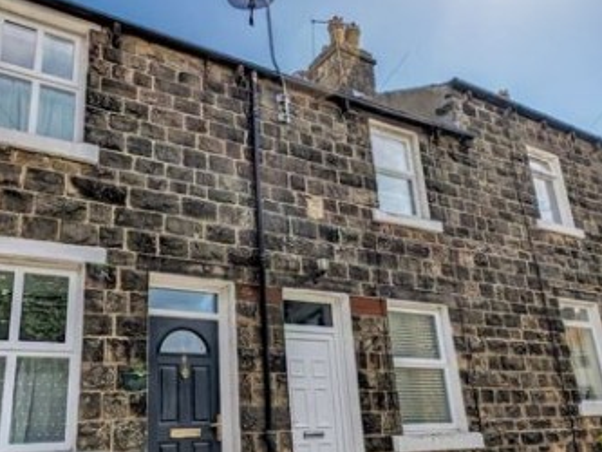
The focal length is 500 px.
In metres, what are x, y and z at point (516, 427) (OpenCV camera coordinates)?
(2.98, 2.98, 7.85)

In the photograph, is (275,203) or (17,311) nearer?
(17,311)

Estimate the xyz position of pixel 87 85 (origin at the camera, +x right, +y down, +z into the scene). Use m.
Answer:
(-2.46, -1.57, 5.45)

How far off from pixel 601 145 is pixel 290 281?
30.3ft

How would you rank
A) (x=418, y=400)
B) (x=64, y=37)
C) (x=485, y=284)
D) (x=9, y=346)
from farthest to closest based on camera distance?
(x=485, y=284) > (x=418, y=400) > (x=64, y=37) > (x=9, y=346)

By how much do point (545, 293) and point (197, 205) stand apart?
6.43 metres

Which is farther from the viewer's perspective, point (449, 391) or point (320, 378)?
point (449, 391)

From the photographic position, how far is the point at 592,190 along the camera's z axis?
11.8 meters

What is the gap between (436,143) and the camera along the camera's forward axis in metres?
9.04

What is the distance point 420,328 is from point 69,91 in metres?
5.63

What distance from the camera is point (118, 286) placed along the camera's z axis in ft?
15.8

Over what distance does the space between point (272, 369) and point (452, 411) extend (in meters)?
3.07

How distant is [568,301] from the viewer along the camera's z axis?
32.3ft

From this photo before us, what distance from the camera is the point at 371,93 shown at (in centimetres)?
988

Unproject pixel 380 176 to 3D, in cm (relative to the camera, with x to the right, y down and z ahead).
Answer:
(108, -71, 824)

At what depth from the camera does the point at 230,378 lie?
5421 millimetres

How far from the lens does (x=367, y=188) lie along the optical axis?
7.63 m

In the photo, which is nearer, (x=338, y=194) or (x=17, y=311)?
(x=17, y=311)

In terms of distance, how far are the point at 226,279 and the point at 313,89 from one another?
3353 millimetres

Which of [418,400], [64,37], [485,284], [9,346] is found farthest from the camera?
[485,284]

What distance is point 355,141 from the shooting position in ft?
25.8

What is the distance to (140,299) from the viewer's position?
16.2 ft

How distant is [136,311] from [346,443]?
3.11 m
